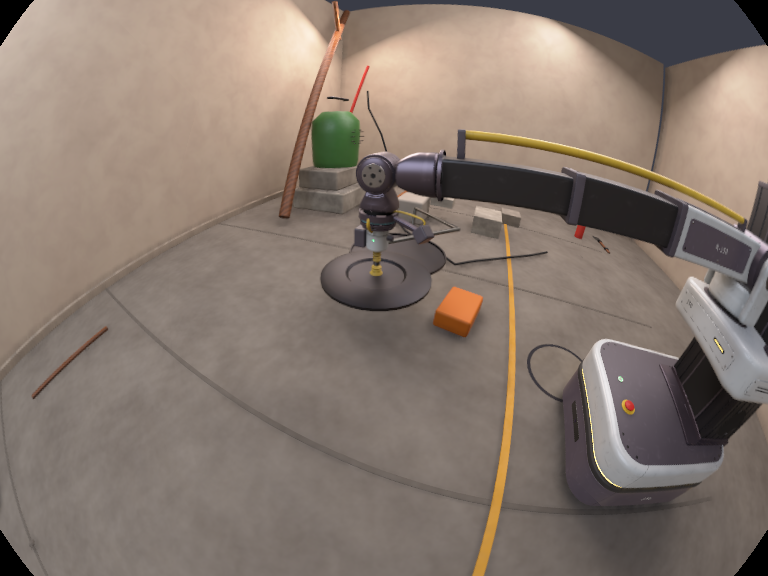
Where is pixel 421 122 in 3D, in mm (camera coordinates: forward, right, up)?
(2927, 463, 2041)

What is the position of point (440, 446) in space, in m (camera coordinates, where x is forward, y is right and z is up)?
(0.653, 0.155, -0.435)

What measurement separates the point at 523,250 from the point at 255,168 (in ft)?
7.980

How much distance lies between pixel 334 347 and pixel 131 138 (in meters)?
1.863

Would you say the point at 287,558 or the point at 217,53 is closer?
the point at 287,558

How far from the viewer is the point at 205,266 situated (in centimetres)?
138.6

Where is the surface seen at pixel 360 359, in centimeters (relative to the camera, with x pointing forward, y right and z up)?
(91.6, -8.1, -24.6)

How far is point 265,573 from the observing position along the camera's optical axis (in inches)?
12.65

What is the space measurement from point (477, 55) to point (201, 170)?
312.7 centimetres

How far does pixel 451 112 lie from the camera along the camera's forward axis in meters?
2.734

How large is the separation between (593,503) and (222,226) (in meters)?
2.631

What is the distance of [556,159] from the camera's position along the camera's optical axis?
2.534 m

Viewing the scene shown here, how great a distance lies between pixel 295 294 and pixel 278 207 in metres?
1.461

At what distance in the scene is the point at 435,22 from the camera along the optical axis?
2130 mm

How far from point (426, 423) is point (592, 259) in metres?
2.050

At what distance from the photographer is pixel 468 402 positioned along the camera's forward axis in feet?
2.552

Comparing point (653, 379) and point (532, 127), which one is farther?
point (532, 127)

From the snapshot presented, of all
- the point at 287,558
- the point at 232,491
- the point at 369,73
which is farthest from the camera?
the point at 369,73

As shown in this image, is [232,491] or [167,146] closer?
[232,491]

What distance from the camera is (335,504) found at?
504mm

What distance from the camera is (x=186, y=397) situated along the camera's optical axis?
68.8cm

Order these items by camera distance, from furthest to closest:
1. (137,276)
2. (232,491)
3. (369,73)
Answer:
(369,73), (137,276), (232,491)

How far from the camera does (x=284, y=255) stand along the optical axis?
152.5 cm
